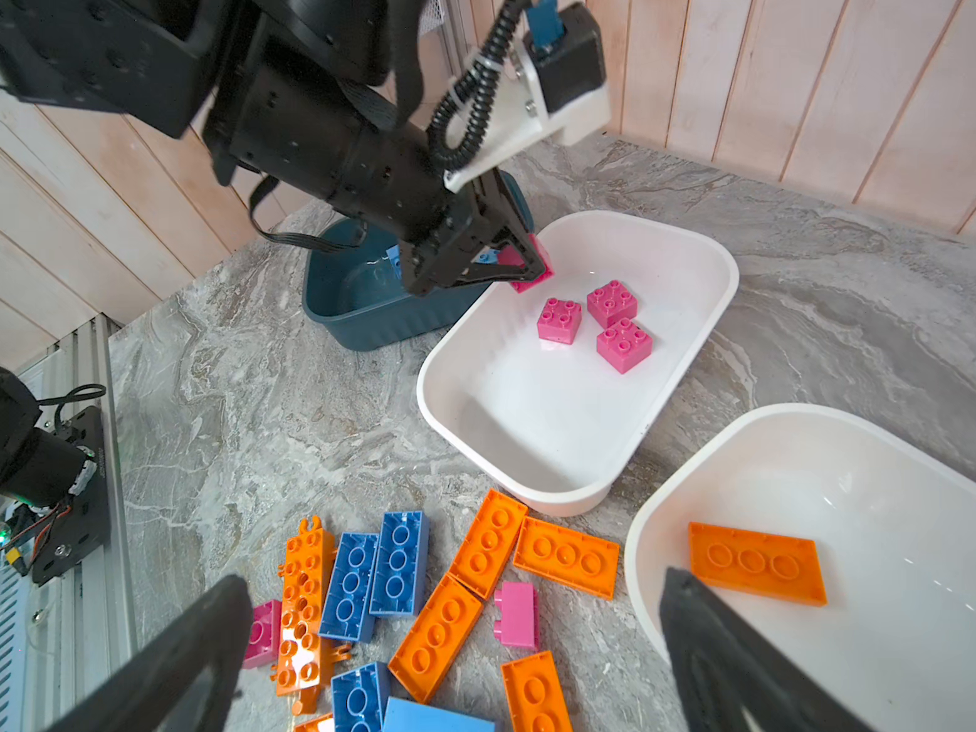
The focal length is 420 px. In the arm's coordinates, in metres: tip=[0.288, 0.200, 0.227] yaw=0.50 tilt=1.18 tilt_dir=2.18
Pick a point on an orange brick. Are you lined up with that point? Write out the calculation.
Orange brick: pixel (424, 657)
Going straight down, the gripper lands at: (540, 676)
Error right in the image: about -0.073 m
Error up in the image: about 0.012 m
Image right, in the arm's axes = (cos(yaw), sin(yaw)) = (cos(0.50), sin(0.50)) = (0.878, 0.479)
Image up, in the arm's axes = (-sin(yaw), cos(yaw)) = (-0.479, 0.878)
Move = error right * image right + error up * image up = -0.073 * (0.878, 0.479) + 0.012 * (-0.479, 0.878) = (-0.070, -0.024) m
New position = tip + move = (0.288, 0.200) + (-0.070, -0.024) = (0.218, 0.176) m
Length of the move = sqrt((-0.070)^2 + (-0.024)^2) = 0.074 m
Lined up (within 0.02 m)? 0.074 >= 0.02, so no
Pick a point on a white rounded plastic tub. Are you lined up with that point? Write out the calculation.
White rounded plastic tub: pixel (532, 404)
Going straight down, the gripper lands at: (540, 676)
Error right in the image: about 0.018 m
Error up in the image: about 0.178 m
Image right, in the arm's axes = (cos(yaw), sin(yaw)) = (cos(0.50), sin(0.50)) = (0.878, 0.479)
Image up, in the arm's axes = (-sin(yaw), cos(yaw)) = (-0.479, 0.878)
Move = error right * image right + error up * image up = 0.018 * (0.878, 0.479) + 0.178 * (-0.479, 0.878) = (-0.069, 0.165) m
New position = tip + move = (0.288, 0.200) + (-0.069, 0.165) = (0.219, 0.365) m
Length of the move = sqrt((-0.069)^2 + 0.165^2) = 0.179 m
Lined up (within 0.02 m)? 0.179 >= 0.02, so no
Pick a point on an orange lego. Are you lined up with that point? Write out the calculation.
Orange lego: pixel (745, 561)
Going straight down, the gripper lands at: (540, 676)
Error right in the image: about 0.127 m
Error up in the image: about 0.048 m
Image right, in the arm's axes = (cos(yaw), sin(yaw)) = (cos(0.50), sin(0.50)) = (0.878, 0.479)
Image up, in the arm's axes = (-sin(yaw), cos(yaw)) = (-0.479, 0.878)
Move = error right * image right + error up * image up = 0.127 * (0.878, 0.479) + 0.048 * (-0.479, 0.878) = (0.089, 0.103) m
New position = tip + move = (0.288, 0.200) + (0.089, 0.103) = (0.377, 0.303) m
Length of the move = sqrt(0.089^2 + 0.103^2) = 0.136 m
Lined up (within 0.02 m)? 0.136 >= 0.02, so no
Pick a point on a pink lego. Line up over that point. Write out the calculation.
Pink lego: pixel (624, 344)
Going straight down, the gripper lands at: (540, 676)
Error right in the image: about 0.100 m
Error up in the image: about 0.204 m
Image right, in the arm's axes = (cos(yaw), sin(yaw)) = (cos(0.50), sin(0.50)) = (0.878, 0.479)
Image up, in the arm's axes = (-sin(yaw), cos(yaw)) = (-0.479, 0.878)
Move = error right * image right + error up * image up = 0.100 * (0.878, 0.479) + 0.204 * (-0.479, 0.878) = (-0.010, 0.227) m
New position = tip + move = (0.288, 0.200) + (-0.010, 0.227) = (0.278, 0.427) m
Length of the move = sqrt((-0.010)^2 + 0.227^2) = 0.227 m
Lined up to begin with (within 0.02 m)? 0.227 >= 0.02, so no
